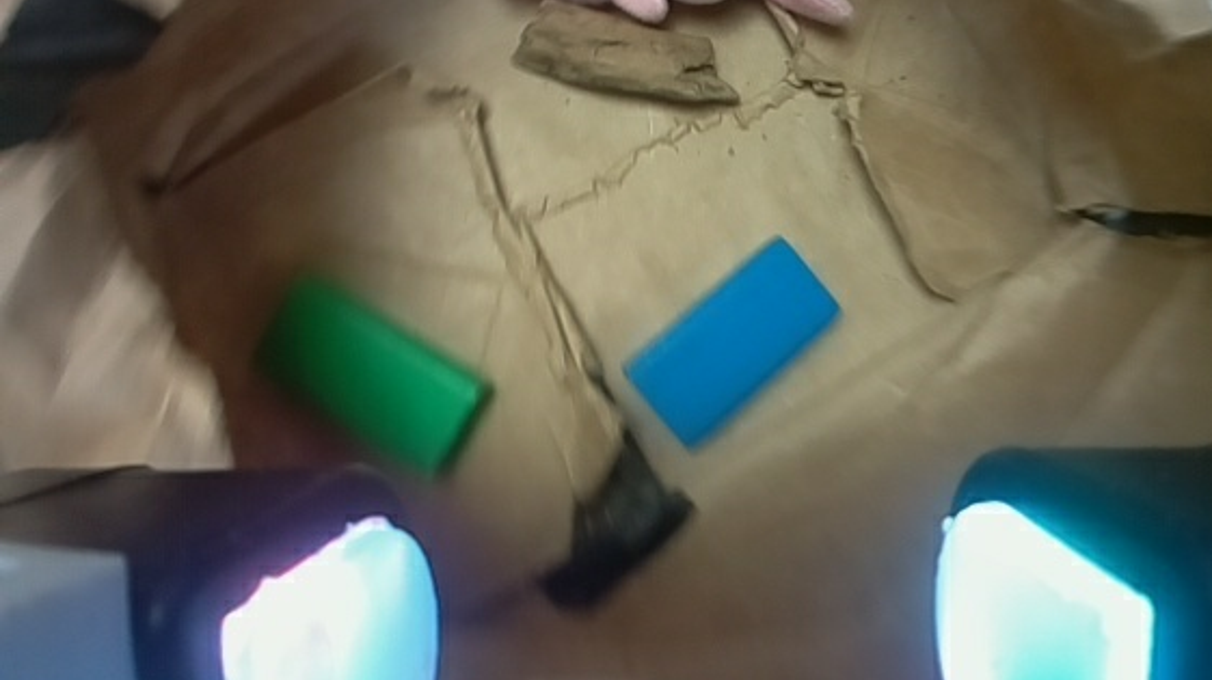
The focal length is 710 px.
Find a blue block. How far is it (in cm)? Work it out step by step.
Location: (742, 335)
Edges: (654, 410), (813, 277)
Size in the image = √((813 − 654)² + (410 − 277)²) = 207 px
Actual size ≈ 6.2 cm
Depth = focal length × actual size ÷ size in the image = 710 × 6.2 ÷ 207 = 21.3 cm
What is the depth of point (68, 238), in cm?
11.1
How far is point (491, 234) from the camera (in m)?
0.216
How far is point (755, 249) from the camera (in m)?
0.224
